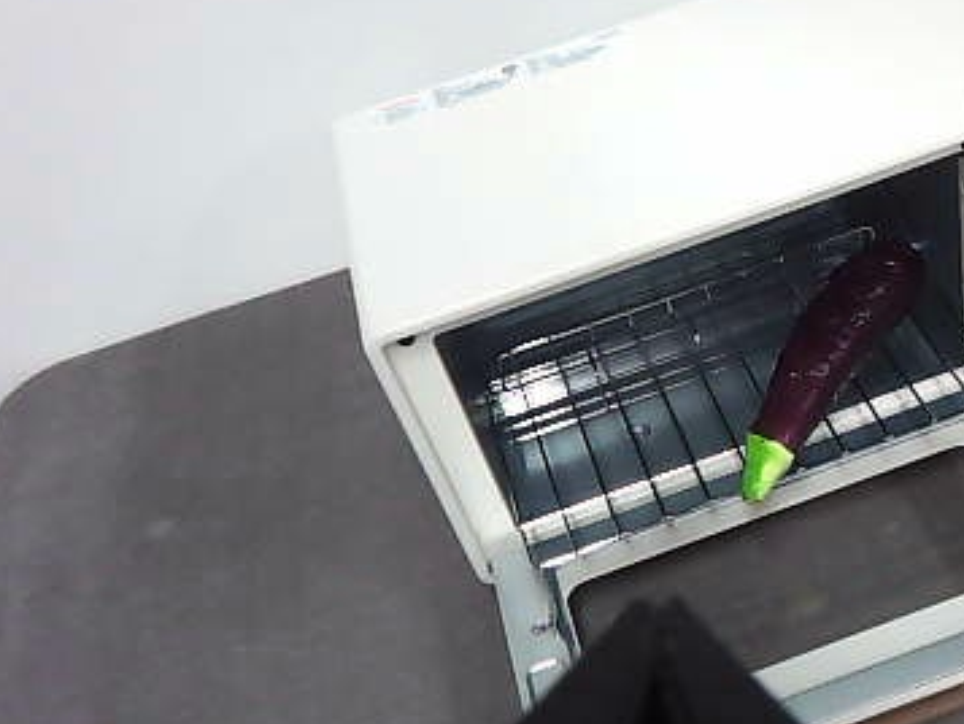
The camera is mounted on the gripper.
With fingers that open to 0.06 metres, is the eggplant at (x=870, y=290) too wide for the gripper to close around it? (yes/no)
no
Right or left: which way would the eggplant at (x=870, y=290) need to move to be horizontally centred in the frame?
left
In the camera's frame, what displacement brings the green cap at (x=770, y=460) to where the eggplant at (x=870, y=290) is? Give left/right, up/down and forward/back. Use meters. Round it.
0.05 metres to the right / 0.08 metres up / 0.04 metres forward
